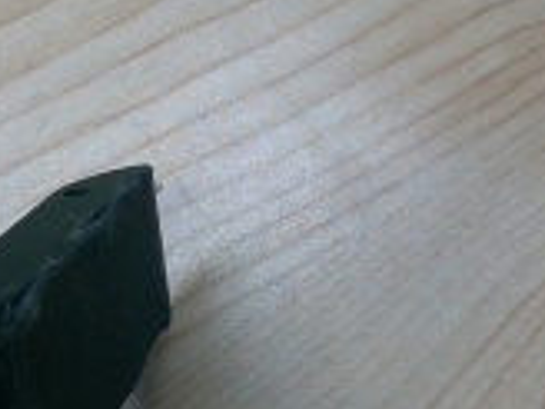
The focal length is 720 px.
Relative to the camera, pixel (131, 74) sits at a depth of 124 millimeters.
Pixel (520, 48) is at a depth of 117 millimeters.
Going straight from pixel (480, 167) to pixel (207, 78) covers 47 millimeters.
Looking through the camera, pixel (397, 364) is about 97 millimeters away.
In this image, the depth of pixel (304, 314) is roughly 102 millimeters.
Pixel (480, 167) appears at a camera distance of 108 millimeters.
The z-distance from the camera to pixel (34, 144) is 120 millimeters.
